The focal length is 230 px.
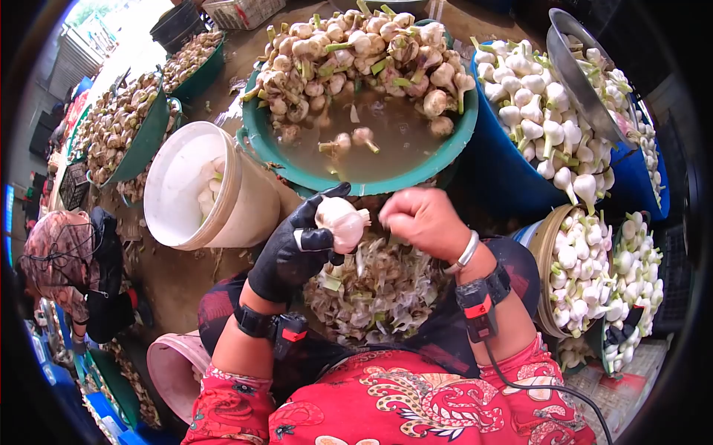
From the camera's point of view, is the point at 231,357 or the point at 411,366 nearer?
the point at 231,357

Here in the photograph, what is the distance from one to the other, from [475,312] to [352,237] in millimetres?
151

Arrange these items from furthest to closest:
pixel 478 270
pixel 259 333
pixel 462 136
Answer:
pixel 462 136, pixel 259 333, pixel 478 270

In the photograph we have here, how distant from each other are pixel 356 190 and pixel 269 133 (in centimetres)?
25.7

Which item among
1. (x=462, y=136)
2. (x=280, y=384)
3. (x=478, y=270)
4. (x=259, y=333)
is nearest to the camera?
(x=478, y=270)

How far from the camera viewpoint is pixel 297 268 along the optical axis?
26.3 cm

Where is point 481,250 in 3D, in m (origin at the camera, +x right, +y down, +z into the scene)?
(0.143, 0.041, 0.228)

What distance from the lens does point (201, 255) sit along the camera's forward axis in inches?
29.11

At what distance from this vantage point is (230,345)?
8.89 inches

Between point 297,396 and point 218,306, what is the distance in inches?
7.25

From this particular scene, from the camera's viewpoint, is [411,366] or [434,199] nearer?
[434,199]

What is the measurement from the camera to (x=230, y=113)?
2.819 feet

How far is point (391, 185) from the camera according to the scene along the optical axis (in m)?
0.40

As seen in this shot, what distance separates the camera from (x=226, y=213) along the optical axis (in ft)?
1.39

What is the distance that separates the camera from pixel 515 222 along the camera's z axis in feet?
2.08

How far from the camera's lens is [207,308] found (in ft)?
0.91

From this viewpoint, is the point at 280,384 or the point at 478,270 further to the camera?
the point at 280,384

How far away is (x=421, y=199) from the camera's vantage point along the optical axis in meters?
0.25

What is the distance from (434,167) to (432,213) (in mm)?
186

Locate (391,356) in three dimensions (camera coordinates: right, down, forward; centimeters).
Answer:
(5.8, 22.7, 30.8)

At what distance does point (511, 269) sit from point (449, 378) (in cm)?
16.9

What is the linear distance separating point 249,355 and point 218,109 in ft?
3.49

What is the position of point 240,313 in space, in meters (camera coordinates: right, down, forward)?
(-0.147, 0.127, 0.246)
